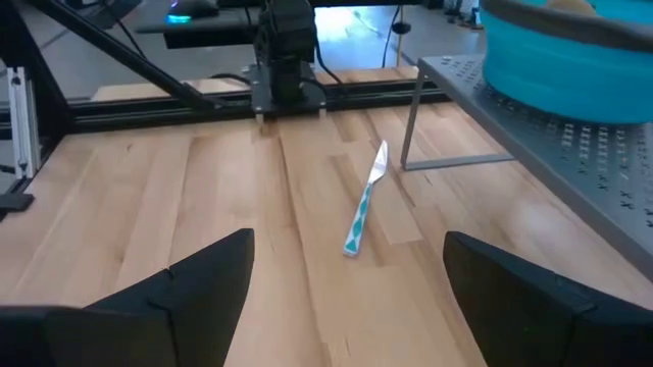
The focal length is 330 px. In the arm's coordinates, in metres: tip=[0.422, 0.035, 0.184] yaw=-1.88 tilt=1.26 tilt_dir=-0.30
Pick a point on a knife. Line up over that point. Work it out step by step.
Knife: pixel (352, 244)
Where the gripper would land: below the picture
Offset right in the picture ≈ 0.017 m
Offset up in the picture ≈ 0.159 m
Picture right, in the arm's axes = (cos(yaw), sin(yaw)) = (cos(-1.88), sin(-1.88)) = (-0.304, -0.953)
Picture up, in the arm's axes = (-sin(yaw), cos(yaw)) = (0.953, -0.304)
Move = offset right × picture right + offset up × picture up = 0.017 × (-0.304, -0.953) + 0.159 × (0.953, -0.304) = (0.146, -0.065) m
Goal = tip + move = (0.422, 0.035) + (0.146, -0.065) = (0.568, -0.030) m
Length of the move = √(0.146² + (-0.065)²) = 0.160 m
Already lined up (within 0.02 m)? 0.160 ≥ 0.02, so no
